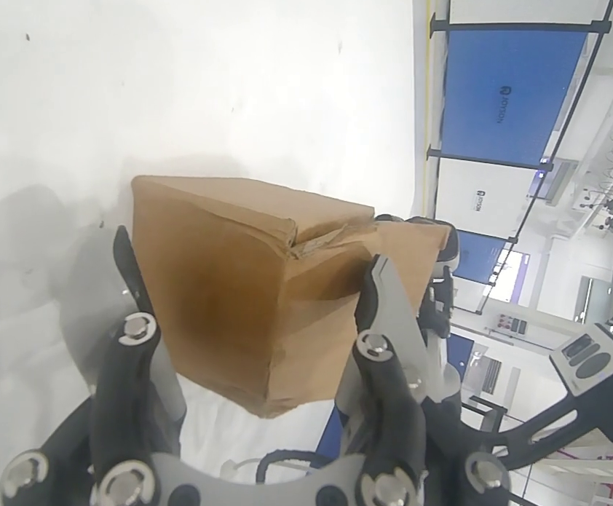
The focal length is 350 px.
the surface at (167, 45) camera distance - 138 mm
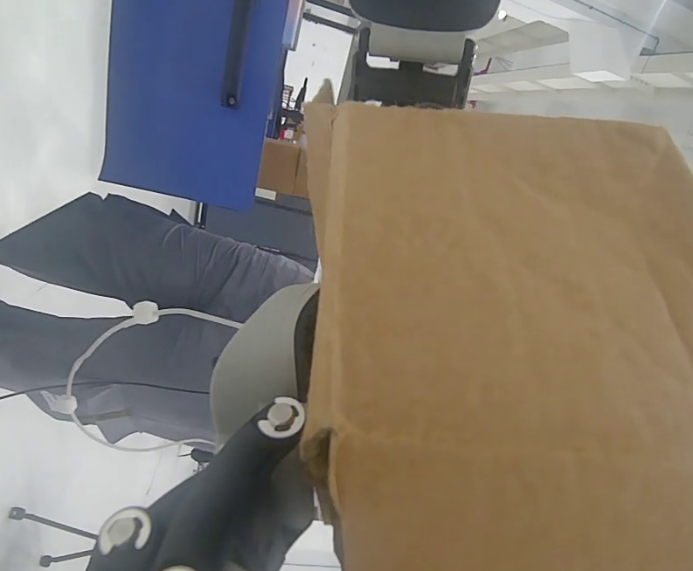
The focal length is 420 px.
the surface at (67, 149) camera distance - 408 mm
